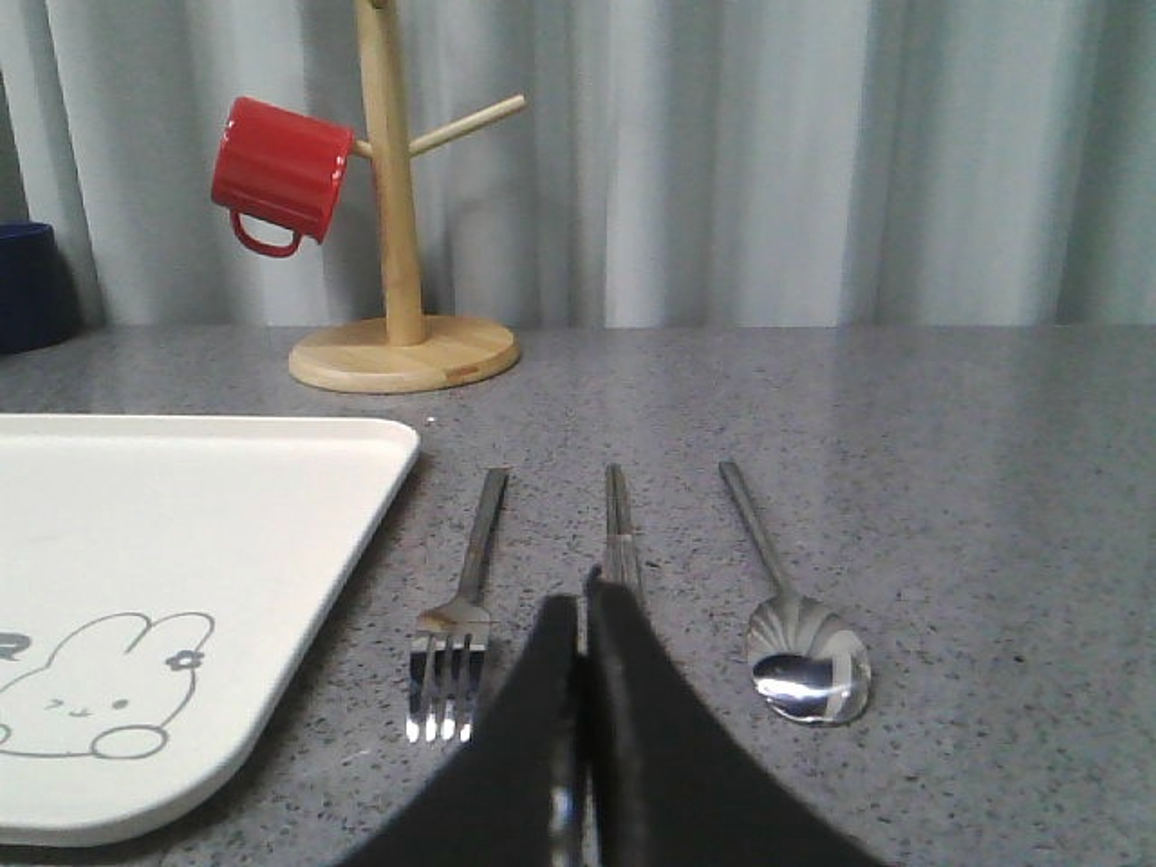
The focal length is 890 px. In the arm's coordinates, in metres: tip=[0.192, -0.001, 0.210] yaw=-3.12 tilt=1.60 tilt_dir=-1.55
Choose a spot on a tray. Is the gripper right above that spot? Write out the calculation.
Tray: at (177, 550)
Going straight down, the gripper lands: below the image
Gap right in the image ≈ -0.162 m
Gap up in the image ≈ 0.215 m
Image right, in the arm's axes = (cos(yaw), sin(yaw)) = (cos(-3.12), sin(-3.12)) = (-1.000, -0.022)
Image up, in the arm's axes = (-sin(yaw), cos(yaw)) = (0.022, -1.000)
Move = gap right × image right + gap up × image up = -0.162 × (-1.000, -0.022) + 0.215 × (0.022, -1.000) = (0.167, -0.211) m
Goal = tip + move = (0.192, -0.001) + (0.167, -0.211) = (0.359, -0.212) m
Distance to move = √(0.167² + (-0.211)²) = 0.269 m
Lined up (within 0.02 m)? 0.269 ≥ 0.02, so no
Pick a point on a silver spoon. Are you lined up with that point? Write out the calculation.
Silver spoon: at (808, 663)
Going straight down, the gripper lands: below the image
Gap right in the image ≈ 0.065 m
Gap up in the image ≈ 0.132 m
Image right, in the arm's axes = (cos(yaw), sin(yaw)) = (cos(-3.12), sin(-3.12)) = (-1.000, -0.022)
Image up, in the arm's axes = (-sin(yaw), cos(yaw)) = (0.022, -1.000)
Move = gap right × image right + gap up × image up = 0.065 × (-1.000, -0.022) + 0.132 × (0.022, -1.000) = (-0.062, -0.133) m
Goal = tip + move = (0.192, -0.001) + (-0.062, -0.133) = (0.130, -0.134) m
Distance to move = √((-0.062)² + (-0.133)²) = 0.147 m
Lined up (within 0.02 m)? 0.147 ≥ 0.02, so no
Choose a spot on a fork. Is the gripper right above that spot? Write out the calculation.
Fork: at (452, 633)
Going straight down, the gripper lands: below the image
Gap right in the image ≈ -0.043 m
Gap up in the image ≈ 0.136 m
Image right, in the arm's axes = (cos(yaw), sin(yaw)) = (cos(-3.12), sin(-3.12)) = (-1.000, -0.022)
Image up, in the arm's axes = (-sin(yaw), cos(yaw)) = (0.022, -1.000)
Move = gap right × image right + gap up × image up = -0.043 × (-1.000, -0.022) + 0.136 × (0.022, -1.000) = (0.046, -0.135) m
Goal = tip + move = (0.192, -0.001) + (0.046, -0.135) = (0.238, -0.136) m
Distance to move = √(0.046² + (-0.135)²) = 0.143 m
Lined up (within 0.02 m)? 0.143 ≥ 0.02, so no
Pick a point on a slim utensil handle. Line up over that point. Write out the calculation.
Slim utensil handle: at (495, 479)
Going straight down, the gripper lands: below the image
Gap right in the image ≈ -0.043 m
Gap up in the image ≈ 0.279 m
Image right, in the arm's axes = (cos(yaw), sin(yaw)) = (cos(-3.12), sin(-3.12)) = (-1.000, -0.022)
Image up, in the arm's axes = (-sin(yaw), cos(yaw)) = (0.022, -1.000)
Move = gap right × image right + gap up × image up = -0.043 × (-1.000, -0.022) + 0.279 × (0.022, -1.000) = (0.049, -0.278) m
Goal = tip + move = (0.192, -0.001) + (0.049, -0.278) = (0.241, -0.279) m
Distance to move = √(0.049² + (-0.278)²) = 0.282 m
Already lined up (within 0.02 m)? 0.282 ≥ 0.02, so no
